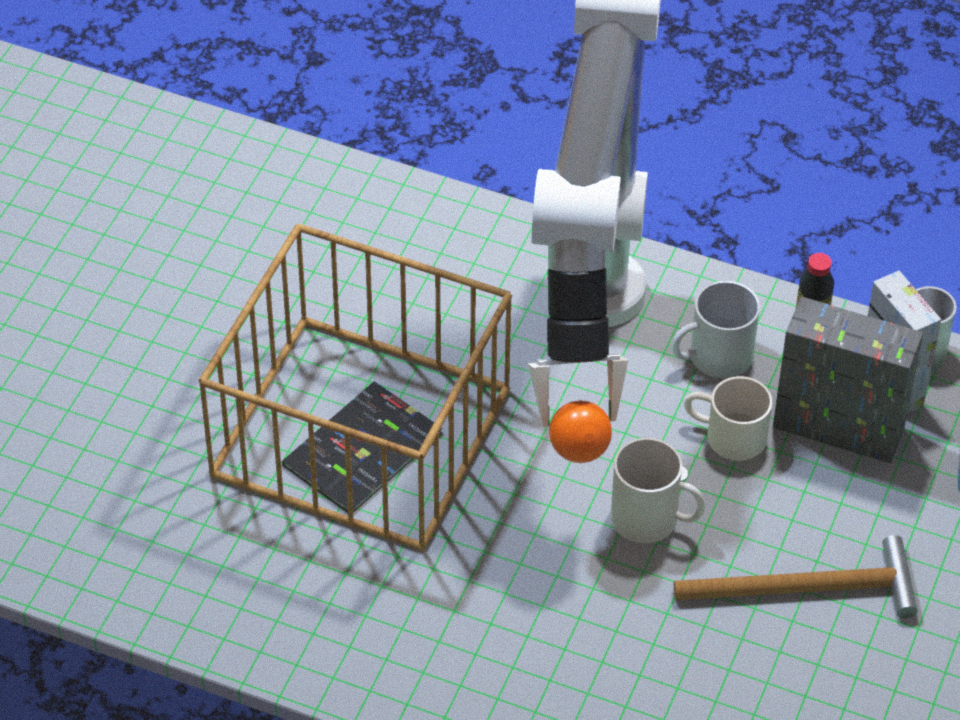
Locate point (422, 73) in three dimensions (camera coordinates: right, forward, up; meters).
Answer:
(-0.108, 5.348, 0.539)

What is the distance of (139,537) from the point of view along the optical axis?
3656mm

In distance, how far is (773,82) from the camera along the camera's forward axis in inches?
210.21

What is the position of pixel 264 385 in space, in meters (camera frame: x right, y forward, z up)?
(-0.288, 3.801, -0.034)

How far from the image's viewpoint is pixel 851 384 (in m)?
3.65

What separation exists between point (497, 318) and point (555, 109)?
1.71 meters

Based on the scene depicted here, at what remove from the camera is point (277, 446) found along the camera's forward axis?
11.817 feet

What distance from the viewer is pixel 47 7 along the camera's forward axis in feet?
17.89

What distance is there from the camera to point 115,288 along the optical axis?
3.92 metres

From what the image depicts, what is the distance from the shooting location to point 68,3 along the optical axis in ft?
17.92

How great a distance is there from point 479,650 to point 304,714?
0.23 meters

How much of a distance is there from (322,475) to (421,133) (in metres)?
1.64

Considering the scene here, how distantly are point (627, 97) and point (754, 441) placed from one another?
52.4 centimetres

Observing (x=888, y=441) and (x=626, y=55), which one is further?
(x=888, y=441)

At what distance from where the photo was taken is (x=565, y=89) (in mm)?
5324

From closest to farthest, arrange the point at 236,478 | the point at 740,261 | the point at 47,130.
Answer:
the point at 236,478, the point at 47,130, the point at 740,261

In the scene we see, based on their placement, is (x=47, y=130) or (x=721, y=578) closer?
(x=721, y=578)
